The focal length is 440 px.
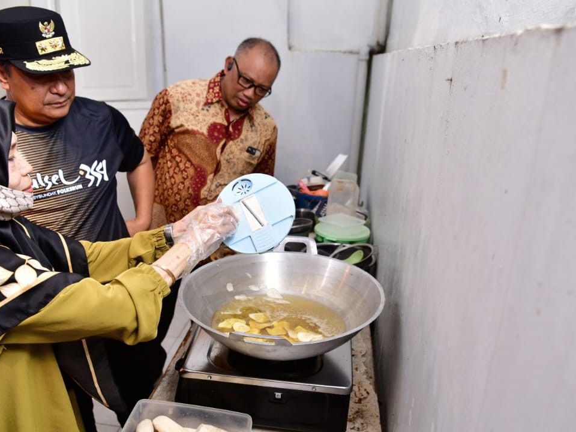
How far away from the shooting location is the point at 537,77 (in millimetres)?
447

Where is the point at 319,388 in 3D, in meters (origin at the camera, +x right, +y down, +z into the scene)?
(0.07, 0.40, 1.01)

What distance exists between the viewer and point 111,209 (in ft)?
5.72

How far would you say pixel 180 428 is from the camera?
97 centimetres

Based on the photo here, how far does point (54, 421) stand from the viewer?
1.09m

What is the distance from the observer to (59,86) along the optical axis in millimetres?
1491

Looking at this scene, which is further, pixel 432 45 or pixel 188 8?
pixel 188 8

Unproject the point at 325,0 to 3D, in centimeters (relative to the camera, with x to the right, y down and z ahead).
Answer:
(27, -155, 315)

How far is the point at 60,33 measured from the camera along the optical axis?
1512mm

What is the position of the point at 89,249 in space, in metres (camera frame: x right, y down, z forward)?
(-0.60, 0.10, 1.30)

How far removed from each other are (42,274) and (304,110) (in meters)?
2.74

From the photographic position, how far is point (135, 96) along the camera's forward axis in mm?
3350

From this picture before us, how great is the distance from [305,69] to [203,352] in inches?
103

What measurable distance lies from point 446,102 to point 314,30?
2617 millimetres

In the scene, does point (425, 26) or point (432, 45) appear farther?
point (425, 26)

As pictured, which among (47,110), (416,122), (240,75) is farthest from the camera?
(240,75)

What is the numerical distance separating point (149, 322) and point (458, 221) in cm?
69

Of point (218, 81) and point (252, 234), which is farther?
point (218, 81)

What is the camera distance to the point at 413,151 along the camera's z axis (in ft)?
3.97

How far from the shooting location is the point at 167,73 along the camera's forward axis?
3466 mm

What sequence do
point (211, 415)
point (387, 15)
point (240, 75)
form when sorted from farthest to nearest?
1. point (387, 15)
2. point (240, 75)
3. point (211, 415)

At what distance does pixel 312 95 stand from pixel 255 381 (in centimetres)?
266

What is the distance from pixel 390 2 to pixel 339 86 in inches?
25.5
